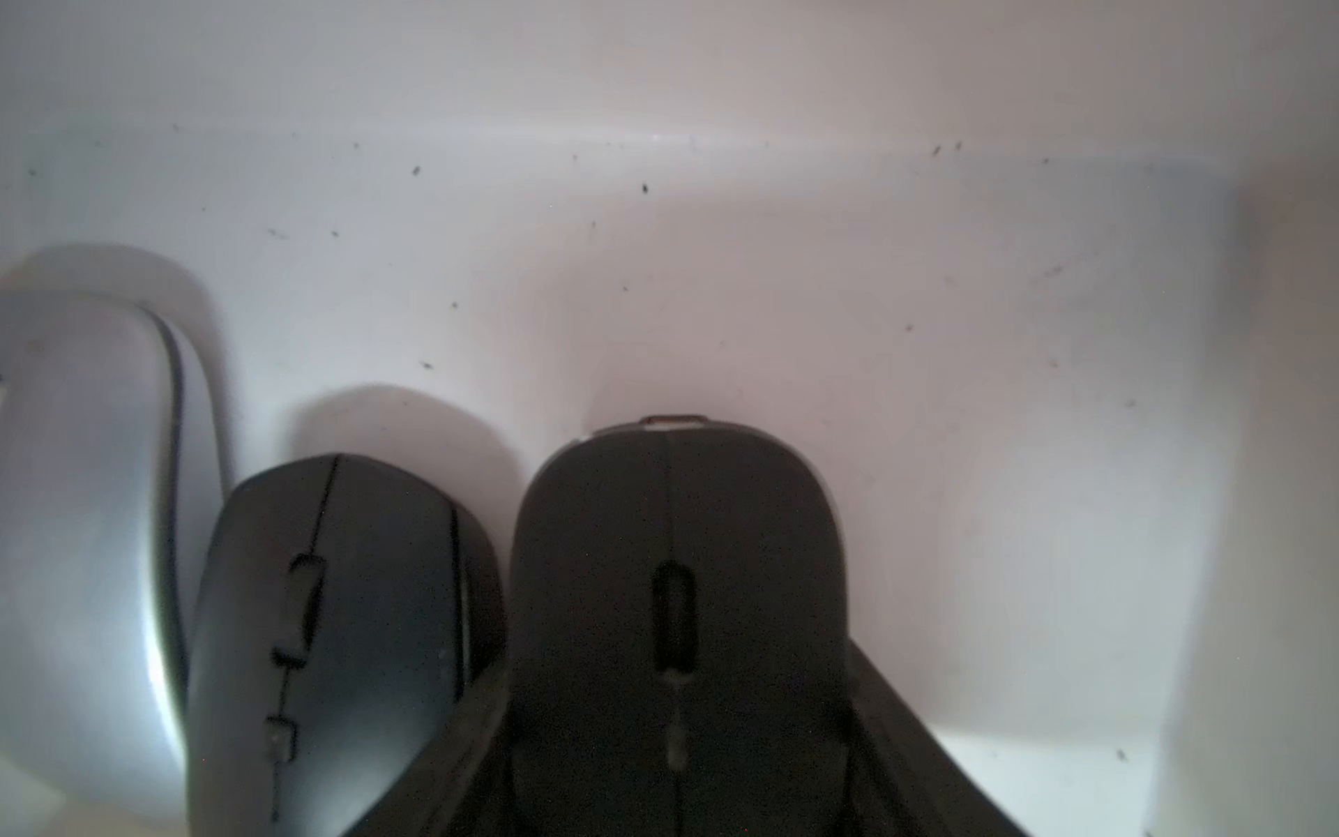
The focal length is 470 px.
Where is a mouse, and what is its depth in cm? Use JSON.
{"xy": [681, 710], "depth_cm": 6.7}
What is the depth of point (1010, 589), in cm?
9.6
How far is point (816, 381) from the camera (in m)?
0.094
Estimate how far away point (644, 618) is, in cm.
6.9
